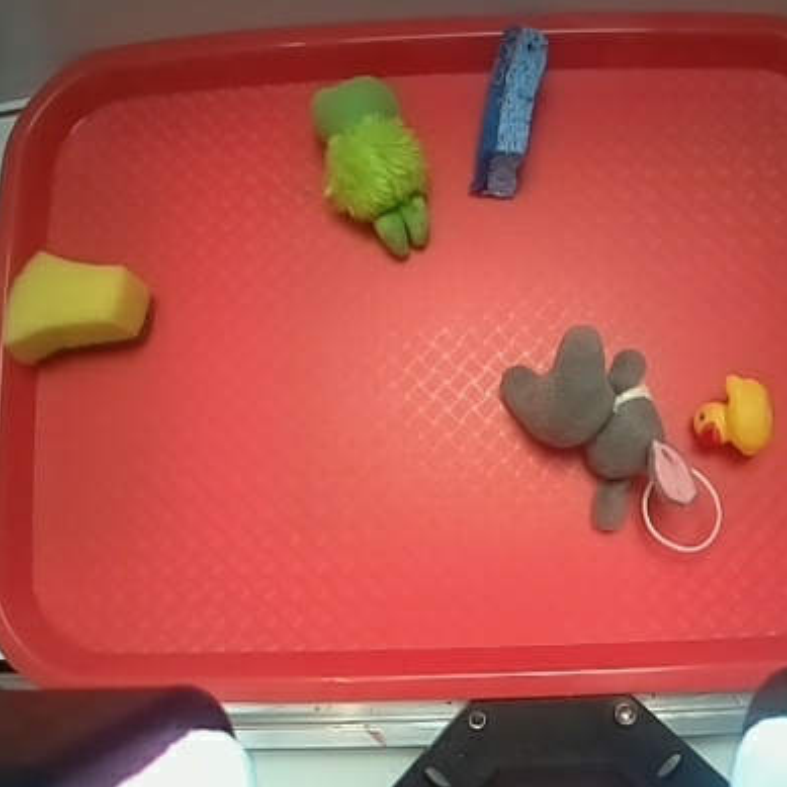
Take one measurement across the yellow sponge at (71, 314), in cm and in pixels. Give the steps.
Real size ≈ 6.4 cm
Edge pixels: (7, 303), (146, 328)
Size in the image = √((146 − 7)² + (328 − 303)²) = 141 px
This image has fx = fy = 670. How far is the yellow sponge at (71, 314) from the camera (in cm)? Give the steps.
Distance = focal length × real size / size in the image = 670 × 6.4 / 141 = 30.4 cm
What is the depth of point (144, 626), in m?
0.300
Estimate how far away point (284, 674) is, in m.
0.285
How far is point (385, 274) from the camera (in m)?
0.313
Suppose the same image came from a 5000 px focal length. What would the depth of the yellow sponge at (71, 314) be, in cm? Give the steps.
Distance = focal length × real size / size in the image = 5000 × 6.4 / 141 = 227.0 cm
